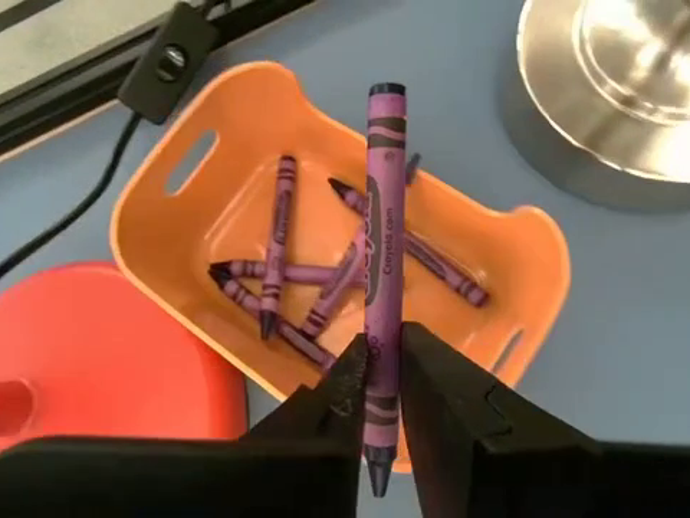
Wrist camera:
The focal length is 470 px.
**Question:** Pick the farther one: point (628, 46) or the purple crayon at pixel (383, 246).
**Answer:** That would be point (628, 46).

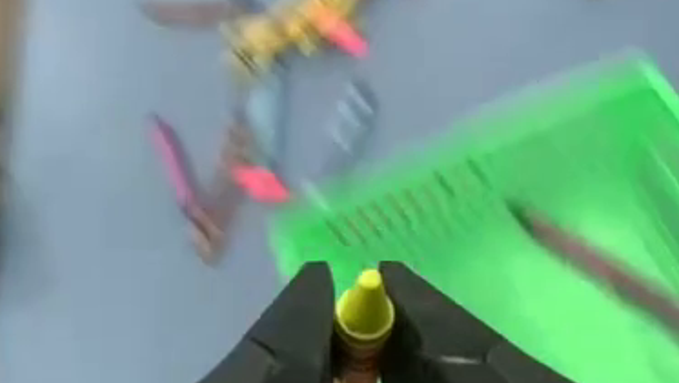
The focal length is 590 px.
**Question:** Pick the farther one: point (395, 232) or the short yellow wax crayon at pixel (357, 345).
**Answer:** That would be point (395, 232).

